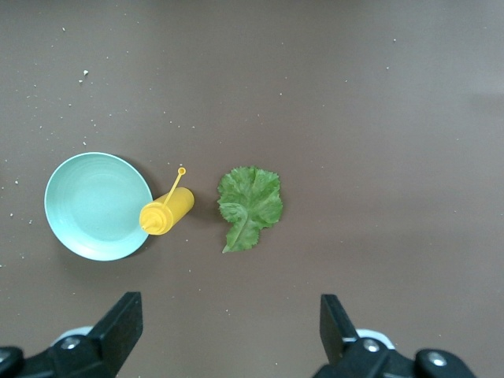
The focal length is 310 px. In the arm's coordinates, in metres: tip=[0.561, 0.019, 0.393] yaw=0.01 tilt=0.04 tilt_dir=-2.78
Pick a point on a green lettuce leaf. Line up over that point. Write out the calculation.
Green lettuce leaf: at (250, 205)
Spot straight below the gripper: (253, 196)
Offset right in the image ≈ -0.005 m
Offset up in the image ≈ -0.017 m
Image right, in the arm's axes = (cos(yaw), sin(yaw)) = (cos(0.01), sin(0.01)) = (1.000, 0.010)
Image up, in the arm's axes = (-sin(yaw), cos(yaw)) = (-0.010, 1.000)
Move = offset right · image right + offset up · image up = -0.005 · (1.000, 0.010) + (-0.017) · (-0.010, 1.000) = (-0.005, -0.017) m
Target = tip + move = (0.561, 0.019) + (-0.005, -0.017) = (0.556, 0.002) m
Length of the move = √((-0.005)² + (-0.017)²) = 0.018 m
Lined up already (within 0.02 m)? 0.018 < 0.02, so yes
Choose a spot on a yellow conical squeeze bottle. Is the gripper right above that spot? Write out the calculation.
Yellow conical squeeze bottle: at (161, 213)
Spot straight below the gripper: (253, 196)
Offset right in the image ≈ -0.120 m
Offset up in the image ≈ -0.002 m
Image right, in the arm's axes = (cos(yaw), sin(yaw)) = (cos(0.01), sin(0.01)) = (1.000, 0.010)
Image up, in the arm's axes = (-sin(yaw), cos(yaw)) = (-0.010, 1.000)
Move = offset right · image right + offset up · image up = -0.120 · (1.000, 0.010) + (-0.002) · (-0.010, 1.000) = (-0.120, -0.003) m
Target = tip + move = (0.561, 0.019) + (-0.120, -0.003) = (0.441, 0.016) m
Length of the move = √((-0.120)² + (-0.003)²) = 0.120 m
Lined up (within 0.02 m)? 0.120 ≥ 0.02, so no
